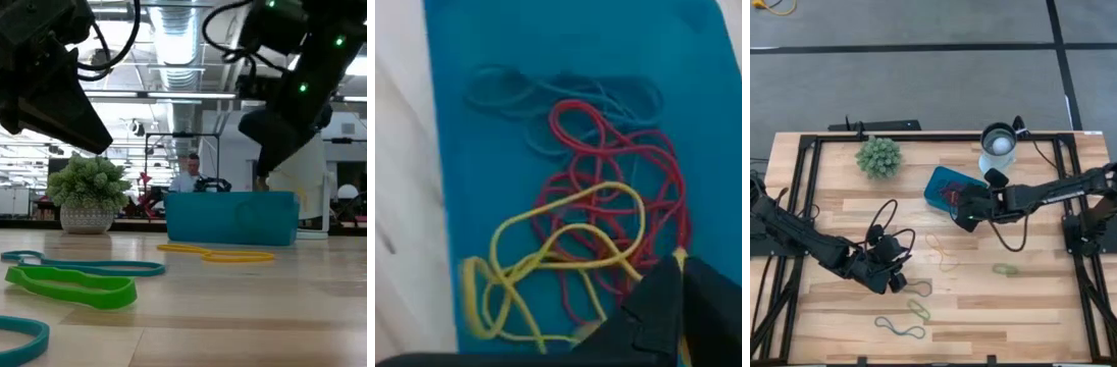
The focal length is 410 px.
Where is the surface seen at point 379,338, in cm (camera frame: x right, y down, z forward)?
(-7.0, 6.2, 17.6)

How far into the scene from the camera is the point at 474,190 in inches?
7.81

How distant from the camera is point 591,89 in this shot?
0.225 m

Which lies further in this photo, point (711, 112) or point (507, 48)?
point (507, 48)

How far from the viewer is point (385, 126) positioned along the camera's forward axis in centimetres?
20.8

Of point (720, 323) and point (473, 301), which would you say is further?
point (473, 301)

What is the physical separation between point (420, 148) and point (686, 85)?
5.25 inches

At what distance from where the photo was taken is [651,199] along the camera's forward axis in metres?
0.209

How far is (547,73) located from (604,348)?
0.182m

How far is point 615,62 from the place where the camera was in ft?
0.731

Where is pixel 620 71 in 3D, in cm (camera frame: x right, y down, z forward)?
(3.5, -6.2, 22.7)

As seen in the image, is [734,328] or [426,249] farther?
[426,249]

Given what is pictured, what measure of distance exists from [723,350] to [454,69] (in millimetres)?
177

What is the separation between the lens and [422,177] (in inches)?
7.96

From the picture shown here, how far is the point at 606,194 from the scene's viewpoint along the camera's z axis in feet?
0.673

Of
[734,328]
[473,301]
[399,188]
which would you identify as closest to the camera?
[734,328]

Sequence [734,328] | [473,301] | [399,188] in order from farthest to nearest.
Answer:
1. [399,188]
2. [473,301]
3. [734,328]

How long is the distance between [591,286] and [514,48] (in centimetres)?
12.1

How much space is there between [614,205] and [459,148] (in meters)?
0.078

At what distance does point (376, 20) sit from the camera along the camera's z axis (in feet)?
0.741

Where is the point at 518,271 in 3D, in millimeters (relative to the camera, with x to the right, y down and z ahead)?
(-17, 39, 185)

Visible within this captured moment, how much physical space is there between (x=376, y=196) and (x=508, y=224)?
57mm

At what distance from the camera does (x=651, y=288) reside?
81 millimetres
